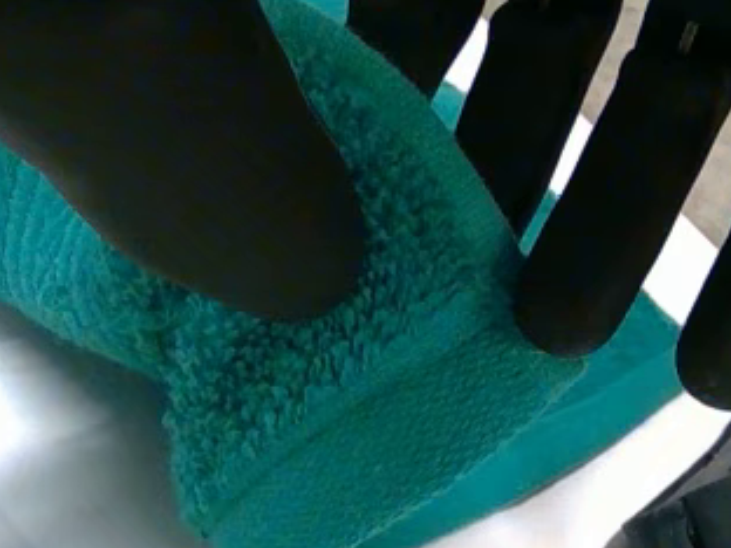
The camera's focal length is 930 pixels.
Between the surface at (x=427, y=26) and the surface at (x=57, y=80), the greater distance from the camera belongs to the surface at (x=427, y=26).
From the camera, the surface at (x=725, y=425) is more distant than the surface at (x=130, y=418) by 18.5 centimeters.
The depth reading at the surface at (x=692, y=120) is 12.4 centimeters.
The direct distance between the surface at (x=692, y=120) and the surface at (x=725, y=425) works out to 28.9 centimeters.
